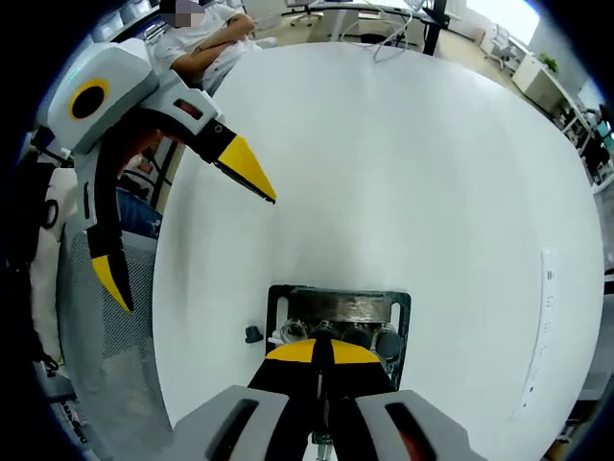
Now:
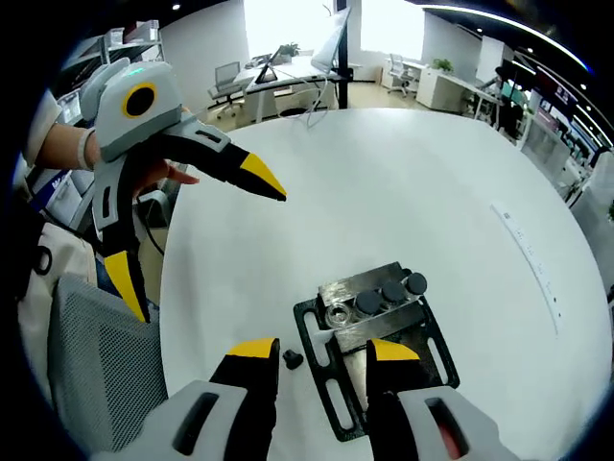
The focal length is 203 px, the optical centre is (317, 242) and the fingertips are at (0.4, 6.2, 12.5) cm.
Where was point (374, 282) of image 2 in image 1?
[347, 316]
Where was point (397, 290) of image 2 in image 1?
[363, 342]
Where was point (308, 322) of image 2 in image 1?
[280, 306]
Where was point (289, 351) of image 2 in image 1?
[252, 328]
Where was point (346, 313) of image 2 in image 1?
[304, 336]
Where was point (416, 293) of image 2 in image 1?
[383, 355]
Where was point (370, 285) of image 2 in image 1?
[341, 317]
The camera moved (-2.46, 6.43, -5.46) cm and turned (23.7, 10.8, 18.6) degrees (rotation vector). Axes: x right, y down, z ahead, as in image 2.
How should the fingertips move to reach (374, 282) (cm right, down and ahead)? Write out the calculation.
Same point in image 1: (347, 316)
Lens distortion: small
Without the rotation = (347, 316) rotated by (-23.7, -10.8, -18.6) degrees = (355, 418)
Parallax in y = 418 - 282 = 136 px
Pixels from centre = 418 - 242 = 176 px
Depth = (focal length * move down - pixels from centre * move ahead) / parallax = (203 * 6.43 - 176 * (-5.46)) / 136 = (1305.29 - (-960.96)) / 136 = 2266.25 / 136 = 16.7 cm
Right of the camera: about 4.9 cm
Down from the camera: about 3.4 cm
Offset = (right, down, depth) - fingertips = (4.9, 3.4, 16.7) - (0.4, 6.2, 12.5) = (4.5, -2.8, 4.2) cm
Would closing now pinch that exact spot? no
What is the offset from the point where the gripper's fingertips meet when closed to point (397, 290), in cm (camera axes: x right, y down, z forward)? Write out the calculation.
Same point in image 1: (363, 342)
Lens distortion: small
Without the rotation = (363, 342) rotated by (-23.7, -10.8, -18.6) degrees = (387, 448)
Parallax in y = 448 - 290 = 158 px
Pixels from centre = 448 - 242 = 206 px
Depth = (focal length * move down - pixels from centre * move ahead) / parallax = (203 * 6.43 - 206 * (-5.46)) / 158 = (1305.29 - (-1124.76)) / 158 = 2430.05 / 158 = 15.4 cm
Right of the camera: about 6.6 cm
Down from the camera: about 3.9 cm
Offset = (right, down, depth) - fingertips = (6.6, 3.9, 15.4) - (0.4, 6.2, 12.5) = (6.2, -2.3, 2.9) cm
Would closing now pinch that exact spot? no
